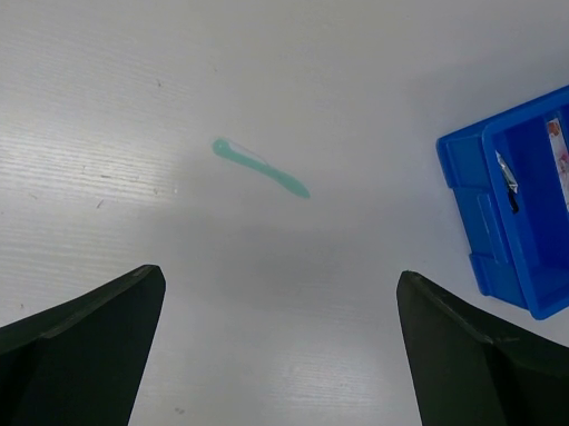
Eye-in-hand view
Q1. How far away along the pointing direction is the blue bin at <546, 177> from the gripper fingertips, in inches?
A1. 10.0

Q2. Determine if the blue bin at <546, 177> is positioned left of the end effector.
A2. no

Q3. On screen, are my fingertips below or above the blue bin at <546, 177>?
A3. below

